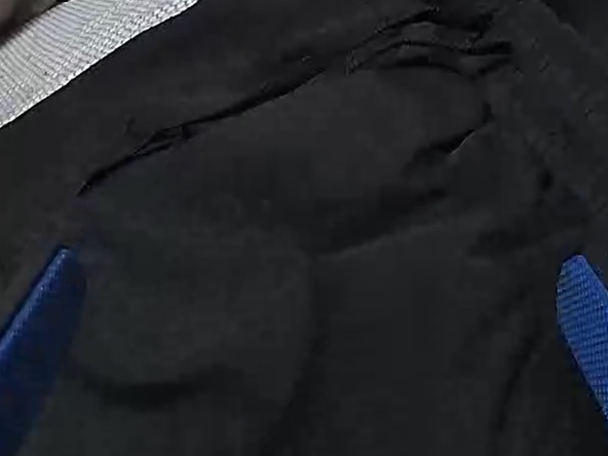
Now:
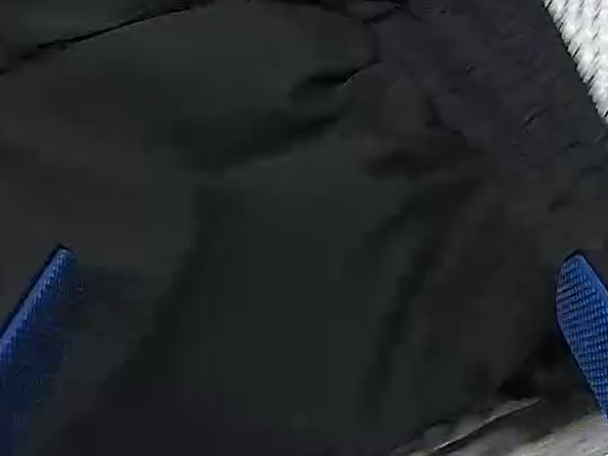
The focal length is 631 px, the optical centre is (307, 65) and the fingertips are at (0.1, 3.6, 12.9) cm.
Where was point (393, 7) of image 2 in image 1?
[499, 58]
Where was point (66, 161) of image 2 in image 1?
[187, 249]
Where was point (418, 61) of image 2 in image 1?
[528, 115]
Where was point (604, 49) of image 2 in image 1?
out of view
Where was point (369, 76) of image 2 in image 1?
[480, 137]
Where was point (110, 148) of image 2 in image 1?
[229, 233]
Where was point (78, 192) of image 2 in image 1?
[199, 280]
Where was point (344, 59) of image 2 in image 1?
[455, 121]
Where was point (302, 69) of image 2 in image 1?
[414, 138]
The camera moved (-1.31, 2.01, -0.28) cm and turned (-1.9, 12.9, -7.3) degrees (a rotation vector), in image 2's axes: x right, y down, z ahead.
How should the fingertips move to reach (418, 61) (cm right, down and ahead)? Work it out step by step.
Match in image 1: (528, 115)
Lens distortion: too large to triangulate
Depth: about 26.0 cm
Right of the camera = (x - centre x) * depth / focal length = (418 - 307) * 26.0 / 631 = 4.6 cm
Down from the camera = (y - centre y) * depth / focal length = (61 - 65) * 26.0 / 631 = -0.2 cm
From the fingertips = (right, down, depth) - fingertips = (4.6, -0.2, 26.0) - (0.1, 3.6, 12.9) = (4.5, -3.8, 13.1) cm
Would the fingertips close on that exact spot? no
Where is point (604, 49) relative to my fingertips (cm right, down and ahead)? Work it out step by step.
Match in image 1: out of view, so can't triangulate
Depth: about 25.2 cm
Right of the camera: about 12.9 cm
Down from the camera: about -0.7 cm
From the fingertips = (right, down, depth) - fingertips = (12.9, -0.7, 25.2) - (0.1, 3.6, 12.9) = (12.8, -4.3, 12.3) cm
Would the fingertips close on that exact spot? no
